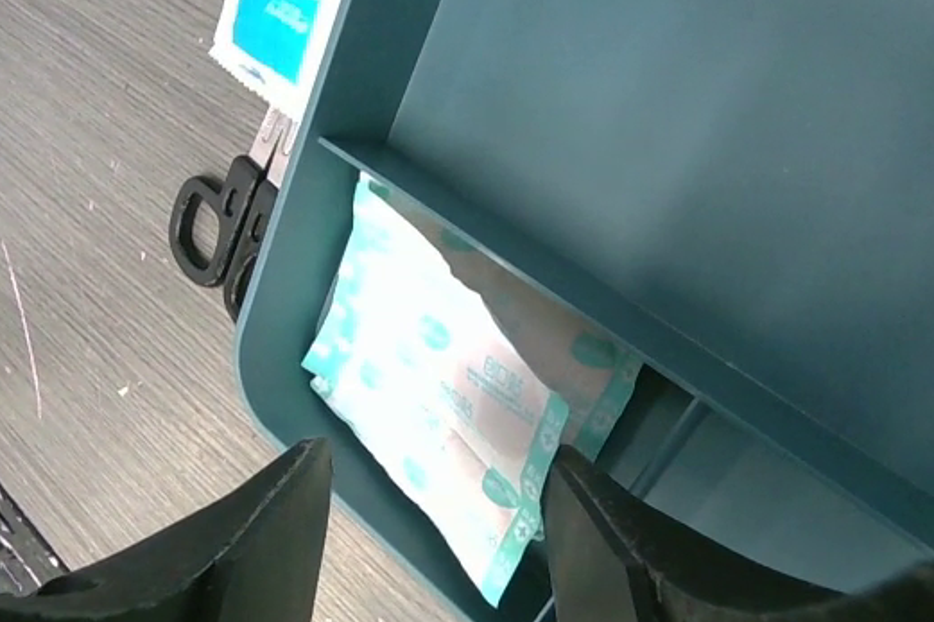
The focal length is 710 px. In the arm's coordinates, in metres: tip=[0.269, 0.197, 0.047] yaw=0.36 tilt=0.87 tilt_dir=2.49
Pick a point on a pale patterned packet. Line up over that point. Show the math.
Pale patterned packet: pixel (434, 391)
Going straight down, the gripper lands at: (466, 443)
Gap right in the image: about -0.012 m
Gap up in the image: about 0.010 m
Image right, in the arm's axes = (cos(yaw), sin(yaw)) = (cos(0.36), sin(0.36)) = (0.936, 0.352)
Image up, in the arm's axes = (-sin(yaw), cos(yaw)) = (-0.352, 0.936)
Move = gap right * image right + gap up * image up = -0.012 * (0.936, 0.352) + 0.010 * (-0.352, 0.936) = (-0.015, 0.005) m
New position = tip + move = (0.269, 0.197) + (-0.015, 0.005) = (0.254, 0.202) m
Length of the move = sqrt((-0.015)^2 + 0.005^2) = 0.016 m
Lined up already (within 0.02 m)? 0.016 < 0.02, so yes
